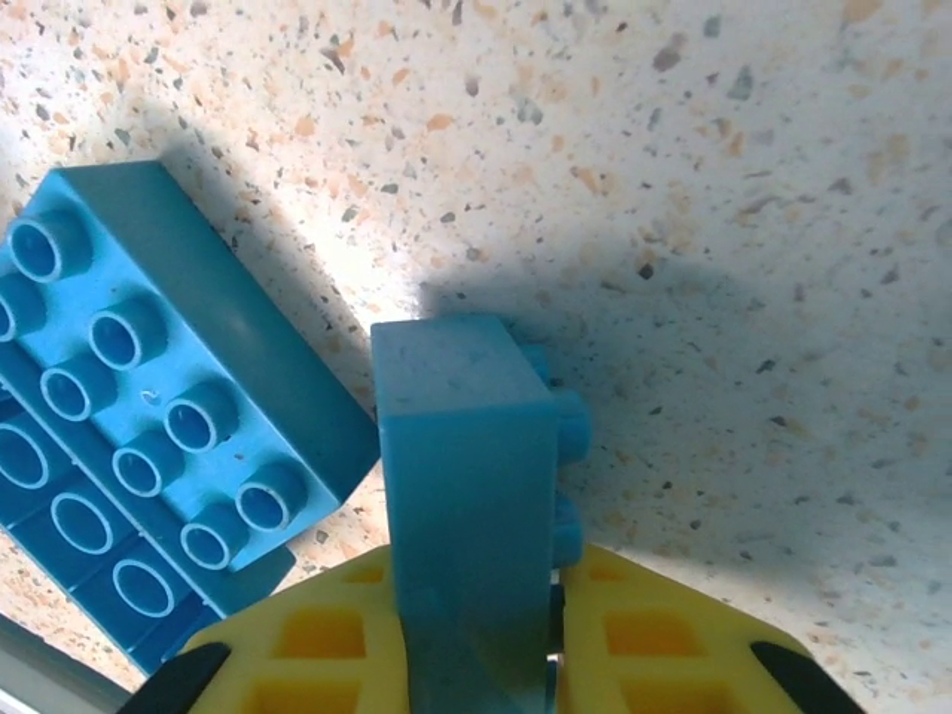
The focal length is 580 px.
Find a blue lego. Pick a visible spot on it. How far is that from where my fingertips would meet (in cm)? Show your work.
Where the fingertips would meet: pixel (486, 579), depth ≈ 9.3 cm
Blue lego: pixel (150, 356), depth ≈ 8.6 cm
Ahead = object depth − fingertip depth = 8.6 − 9.3 = -0.7 cm
Right of the fingertips ≈ -5.0 cm
Down from the fingertips ≈ -3.6 cm
Distance = √(ahead² + right² + down²) = √((-0.7)² + (-5.0)² + (-3.6)²) = 6.2 cm
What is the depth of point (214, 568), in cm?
9.6
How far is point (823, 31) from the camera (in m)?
0.067
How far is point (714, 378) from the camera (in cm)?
8.6
